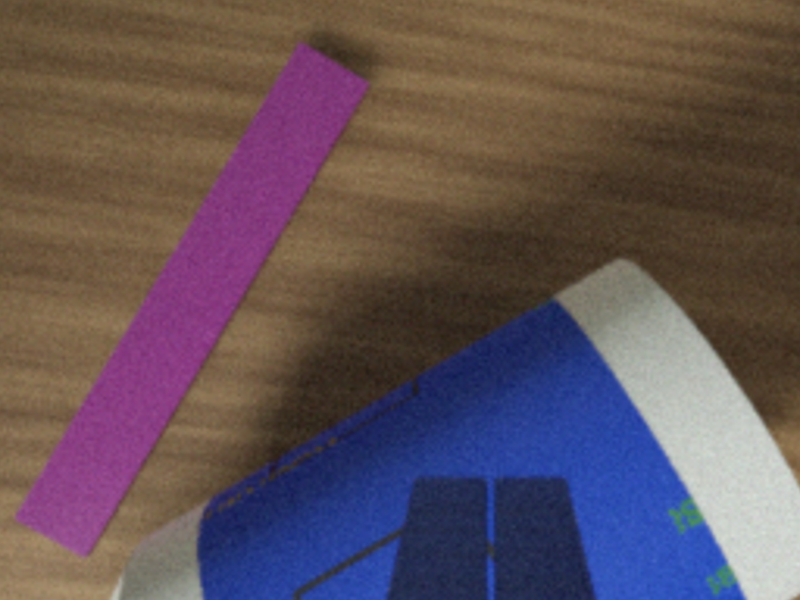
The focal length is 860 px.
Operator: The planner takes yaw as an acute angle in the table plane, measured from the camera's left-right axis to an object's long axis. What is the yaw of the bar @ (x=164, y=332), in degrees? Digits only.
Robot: 59
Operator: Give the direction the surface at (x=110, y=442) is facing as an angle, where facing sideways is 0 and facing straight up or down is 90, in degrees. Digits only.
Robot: 90
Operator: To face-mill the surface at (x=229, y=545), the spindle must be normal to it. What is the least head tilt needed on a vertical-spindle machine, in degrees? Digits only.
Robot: 57
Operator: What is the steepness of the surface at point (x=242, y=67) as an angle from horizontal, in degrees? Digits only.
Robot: 0
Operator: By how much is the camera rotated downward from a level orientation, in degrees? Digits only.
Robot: 86
